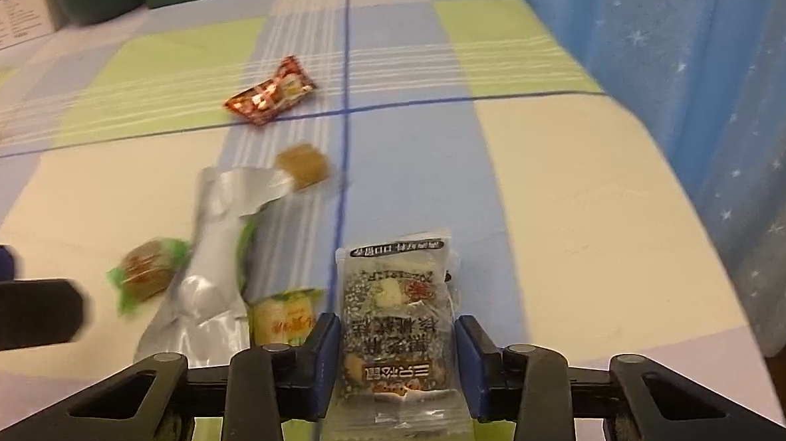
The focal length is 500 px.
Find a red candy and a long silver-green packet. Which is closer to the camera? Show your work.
Red candy: at (267, 92), depth ≈ 28.6 cm
Long silver-green packet: at (216, 264), depth ≈ 18.4 cm
Comparison: 18.4 < 28.6
Closer: long silver-green packet
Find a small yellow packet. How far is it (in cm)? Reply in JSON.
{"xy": [284, 317], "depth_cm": 17.8}
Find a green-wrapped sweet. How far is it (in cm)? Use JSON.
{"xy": [146, 270], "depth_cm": 19.6}
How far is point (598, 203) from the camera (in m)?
0.225
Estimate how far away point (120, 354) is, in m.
0.178
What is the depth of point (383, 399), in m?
0.129
